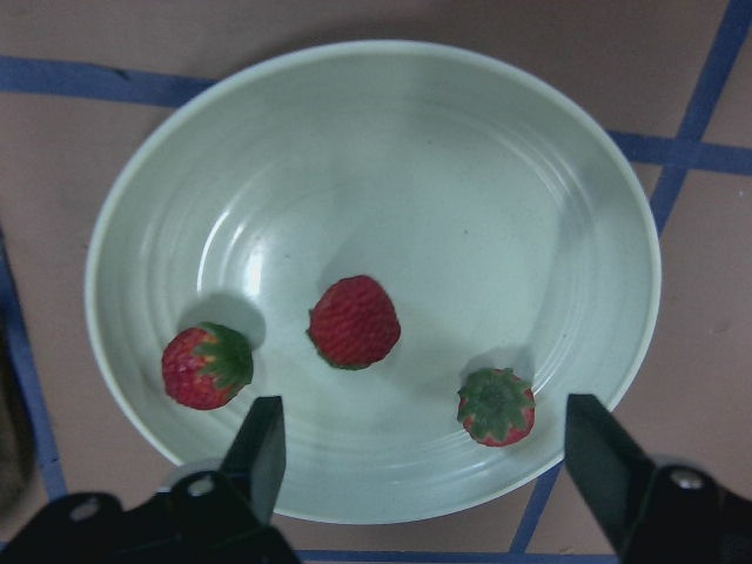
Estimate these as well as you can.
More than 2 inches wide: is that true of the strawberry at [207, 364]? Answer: No.
